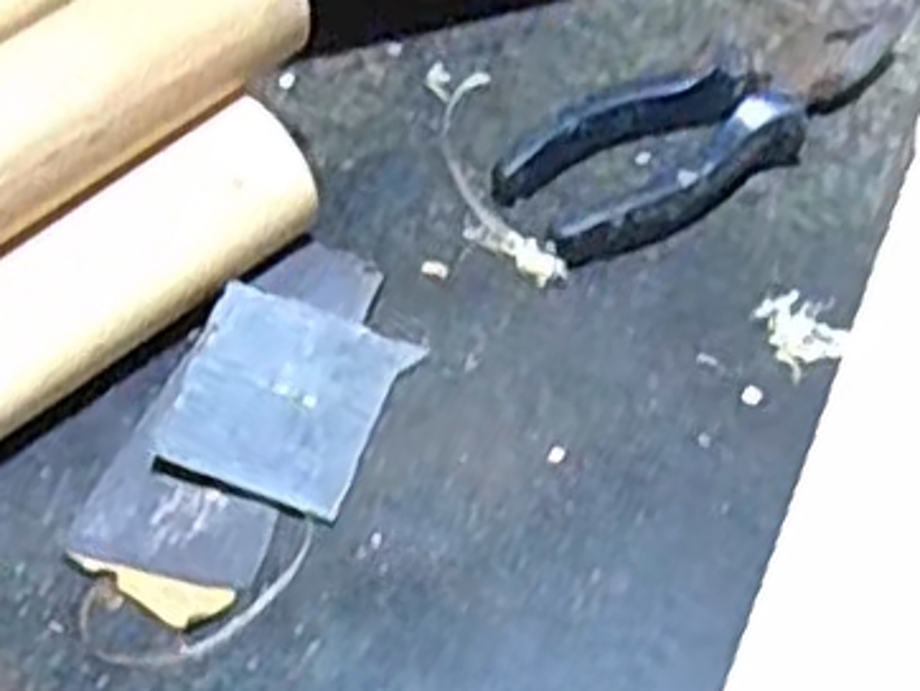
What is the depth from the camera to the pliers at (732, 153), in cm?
52.2
